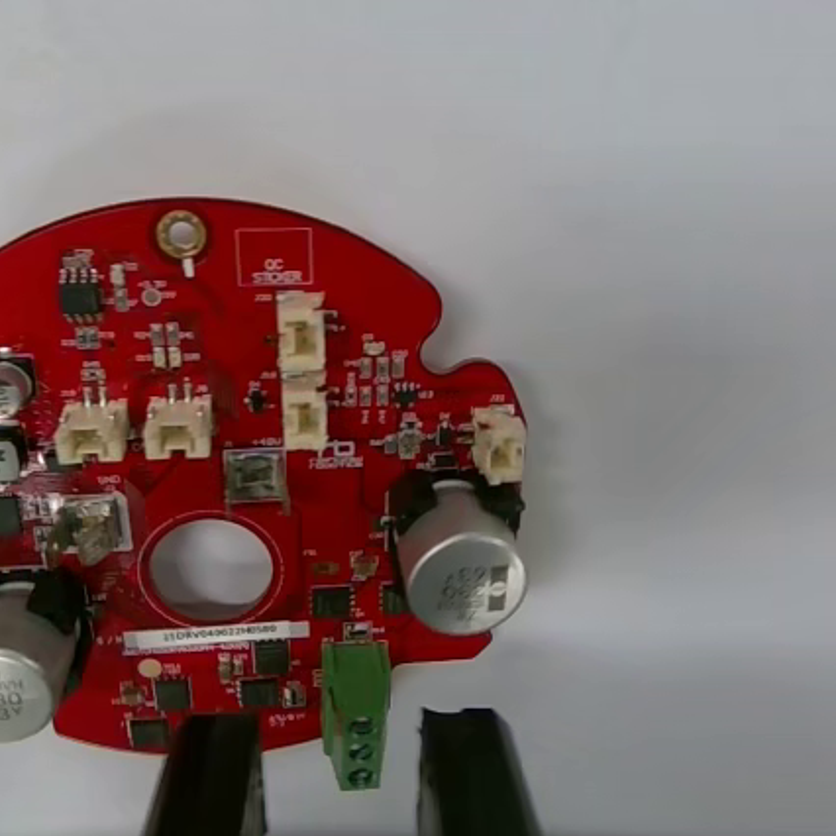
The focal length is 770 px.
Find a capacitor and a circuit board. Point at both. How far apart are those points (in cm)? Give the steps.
Capacitor: pixel (458, 562), depth ~ 9.6 cm
Circuit board: pixel (150, 371), depth ~ 10.1 cm
Difference across the image ~ 4.6 cm
Depth difference = 10.1 - 9.6 = 0.5 cm
Distance = sqrt(difference across the image**2 + depth difference**2) = sqrt(4.6**2 + 0.5**2) = 4.6 cm
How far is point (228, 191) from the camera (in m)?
0.108
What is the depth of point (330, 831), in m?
0.133
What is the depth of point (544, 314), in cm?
11.3
